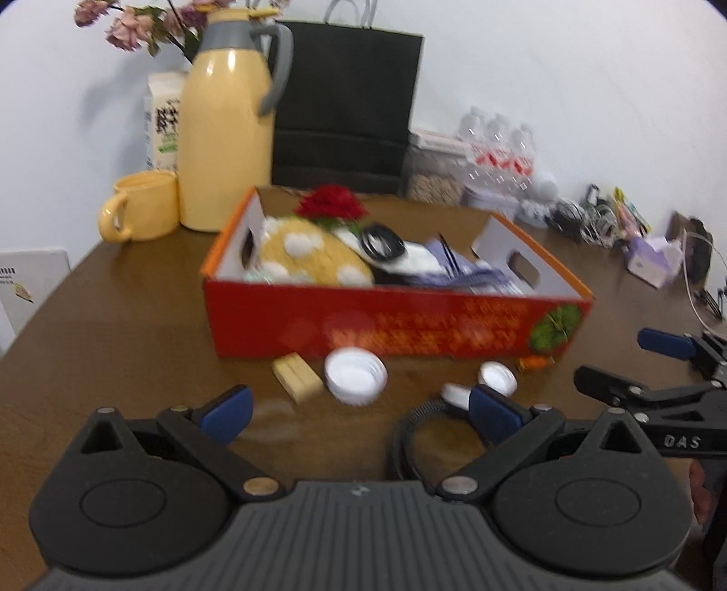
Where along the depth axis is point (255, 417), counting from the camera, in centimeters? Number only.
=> 20.4
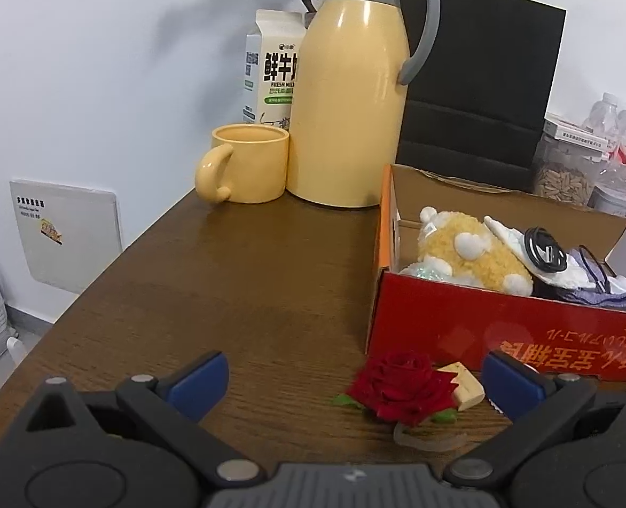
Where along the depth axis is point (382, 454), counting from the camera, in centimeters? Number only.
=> 19.8
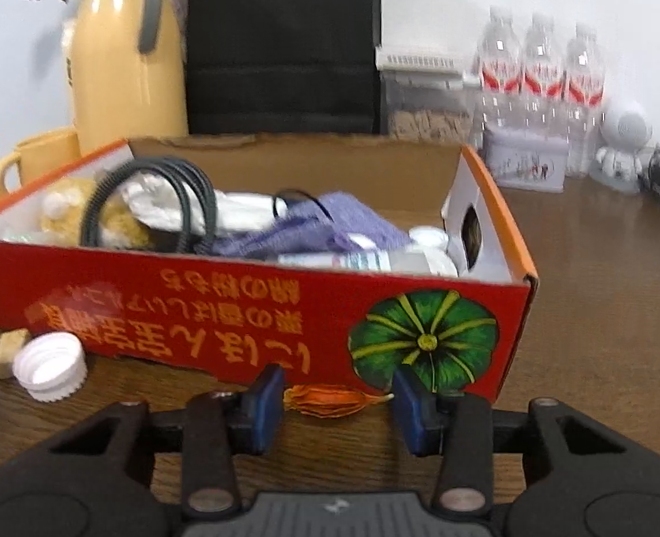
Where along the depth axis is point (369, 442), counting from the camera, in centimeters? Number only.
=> 16.8
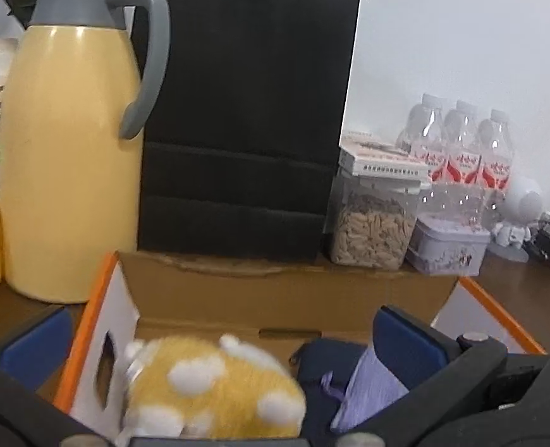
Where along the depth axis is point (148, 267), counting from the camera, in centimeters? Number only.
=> 38.0
